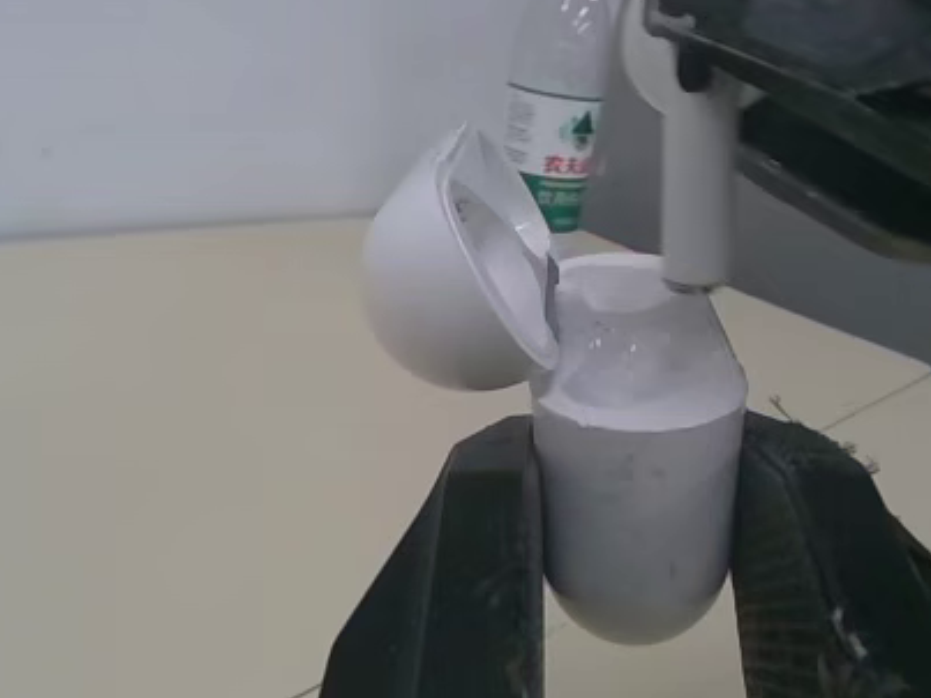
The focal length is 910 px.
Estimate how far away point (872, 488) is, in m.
0.07
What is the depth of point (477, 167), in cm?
8.6
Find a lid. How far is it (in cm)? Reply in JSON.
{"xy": [458, 266], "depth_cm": 7.4}
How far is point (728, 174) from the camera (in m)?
0.07
